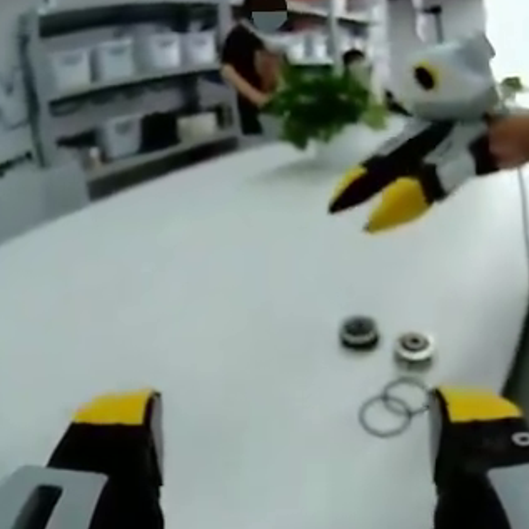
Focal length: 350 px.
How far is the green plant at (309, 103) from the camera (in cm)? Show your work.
Actual span ≈ 28.8 cm
Endpoints: (268, 114), (367, 89)
Span in pixels = √((367 - 268)² + (114 - 89)²) = 102 px
Distance from the camera = focal length × actual span / span in pixels = 350 × 28.8 / 102 = 98.8 cm
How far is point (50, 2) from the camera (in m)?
1.439
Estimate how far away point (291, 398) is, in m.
0.306
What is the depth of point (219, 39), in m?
2.504
